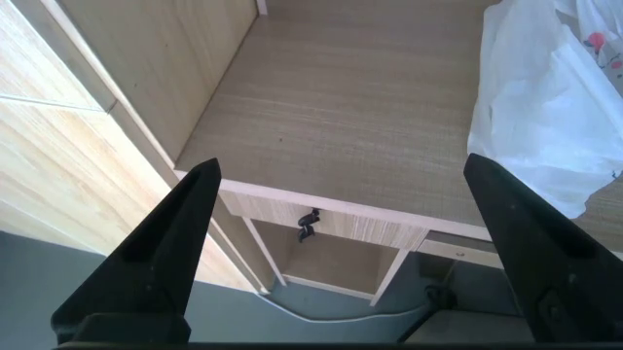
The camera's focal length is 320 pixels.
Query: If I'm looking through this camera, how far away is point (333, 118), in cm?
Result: 42.5
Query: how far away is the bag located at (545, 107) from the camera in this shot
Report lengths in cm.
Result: 27.6
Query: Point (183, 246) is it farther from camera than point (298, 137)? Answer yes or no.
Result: no
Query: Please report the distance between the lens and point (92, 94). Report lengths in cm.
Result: 27.4
